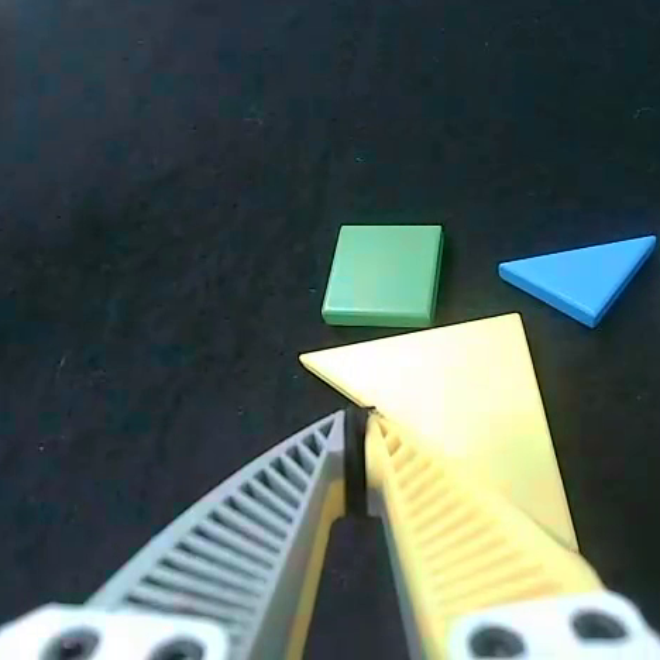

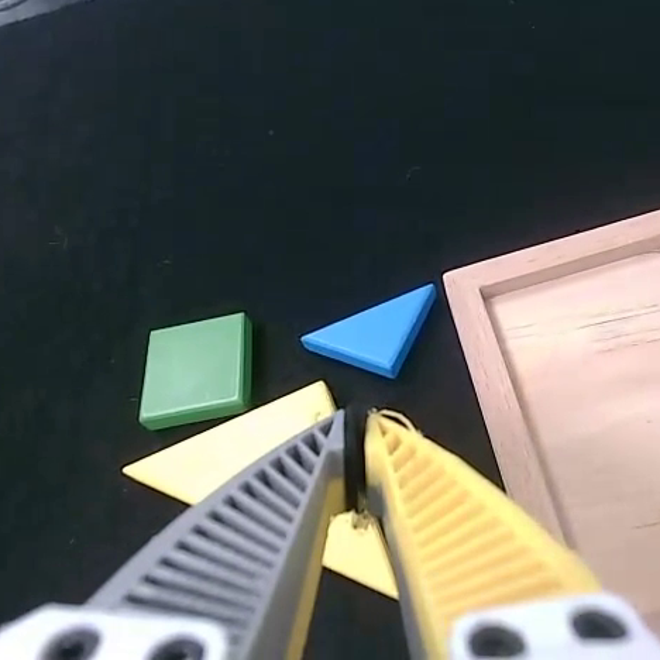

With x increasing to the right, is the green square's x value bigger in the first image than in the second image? yes
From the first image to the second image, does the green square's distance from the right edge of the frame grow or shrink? grow
